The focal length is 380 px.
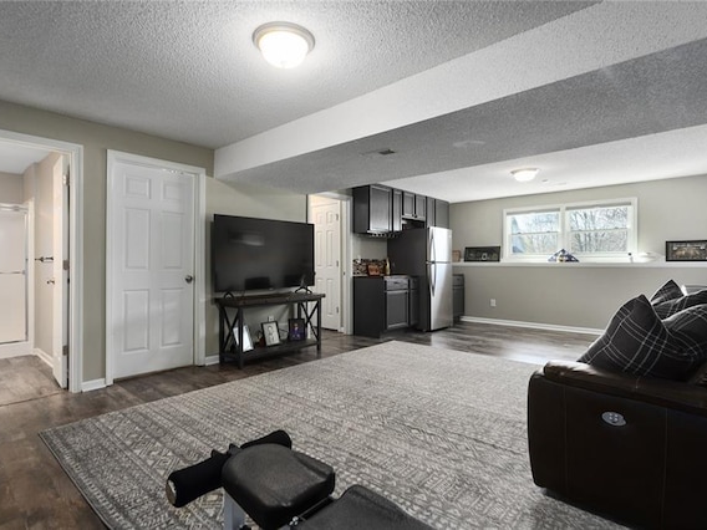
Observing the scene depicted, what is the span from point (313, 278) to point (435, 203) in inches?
133

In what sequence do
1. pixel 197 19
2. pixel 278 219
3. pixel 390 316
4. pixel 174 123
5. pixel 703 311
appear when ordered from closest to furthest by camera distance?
pixel 703 311
pixel 197 19
pixel 174 123
pixel 278 219
pixel 390 316

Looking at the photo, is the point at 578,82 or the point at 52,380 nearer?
the point at 578,82

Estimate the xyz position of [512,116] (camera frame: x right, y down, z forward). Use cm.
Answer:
(104, -97, 248)

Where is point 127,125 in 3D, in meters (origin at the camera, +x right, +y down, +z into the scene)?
(-2.11, -1.31, 3.48)

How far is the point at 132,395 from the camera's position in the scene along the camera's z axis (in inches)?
125

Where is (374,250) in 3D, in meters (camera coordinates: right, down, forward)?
(0.35, -0.25, 6.54)

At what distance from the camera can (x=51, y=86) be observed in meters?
2.69

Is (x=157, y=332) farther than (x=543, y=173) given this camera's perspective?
No

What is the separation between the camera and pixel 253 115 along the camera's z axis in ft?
10.7

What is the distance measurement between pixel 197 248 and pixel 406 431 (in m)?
2.92

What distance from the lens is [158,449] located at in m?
2.19

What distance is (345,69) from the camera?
8.14ft

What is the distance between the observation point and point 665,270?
5.47 metres

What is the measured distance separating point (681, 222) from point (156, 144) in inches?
272

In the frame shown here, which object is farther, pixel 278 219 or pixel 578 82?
pixel 278 219

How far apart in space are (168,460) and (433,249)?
5016mm

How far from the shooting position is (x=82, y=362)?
330 centimetres

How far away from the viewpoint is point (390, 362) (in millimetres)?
4144

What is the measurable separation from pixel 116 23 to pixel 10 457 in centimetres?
251

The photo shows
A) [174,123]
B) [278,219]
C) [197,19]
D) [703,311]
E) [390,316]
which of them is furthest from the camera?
[390,316]

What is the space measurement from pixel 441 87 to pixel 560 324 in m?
5.30

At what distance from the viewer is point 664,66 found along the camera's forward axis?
191 centimetres
